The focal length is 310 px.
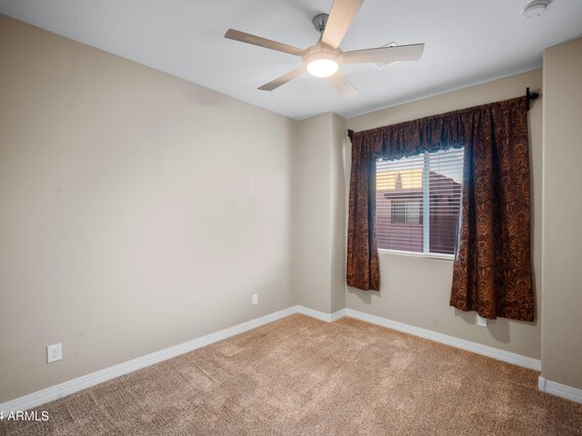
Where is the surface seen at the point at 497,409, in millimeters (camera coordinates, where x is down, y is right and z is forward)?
(1285, 1381, 2008)

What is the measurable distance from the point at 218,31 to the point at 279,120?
1735 millimetres

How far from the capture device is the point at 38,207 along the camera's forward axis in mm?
2144

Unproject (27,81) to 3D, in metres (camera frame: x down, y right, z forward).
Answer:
(-0.90, -1.73, 2.10)

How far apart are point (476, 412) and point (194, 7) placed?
10.3ft

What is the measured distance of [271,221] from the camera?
372 cm

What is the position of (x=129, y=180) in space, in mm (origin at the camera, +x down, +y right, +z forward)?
(-305, -1304, 2549)

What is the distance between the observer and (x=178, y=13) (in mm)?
1955

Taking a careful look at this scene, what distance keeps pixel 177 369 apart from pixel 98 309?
79 cm

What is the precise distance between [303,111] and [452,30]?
1.91 meters

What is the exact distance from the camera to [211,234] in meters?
3.11

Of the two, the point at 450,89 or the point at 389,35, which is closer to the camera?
the point at 389,35

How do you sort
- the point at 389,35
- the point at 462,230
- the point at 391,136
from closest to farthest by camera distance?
the point at 389,35 → the point at 462,230 → the point at 391,136

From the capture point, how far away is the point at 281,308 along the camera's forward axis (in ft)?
12.6

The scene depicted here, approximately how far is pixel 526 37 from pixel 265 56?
1.86 m

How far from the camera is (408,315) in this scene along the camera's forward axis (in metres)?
3.31

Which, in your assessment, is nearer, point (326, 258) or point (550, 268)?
point (550, 268)

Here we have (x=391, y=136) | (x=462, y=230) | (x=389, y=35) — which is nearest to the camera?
(x=389, y=35)

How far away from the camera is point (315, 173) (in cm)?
382

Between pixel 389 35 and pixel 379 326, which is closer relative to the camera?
pixel 389 35

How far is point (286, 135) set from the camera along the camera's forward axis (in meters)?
3.91

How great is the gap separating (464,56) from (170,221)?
279 cm

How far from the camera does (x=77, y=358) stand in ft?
7.56
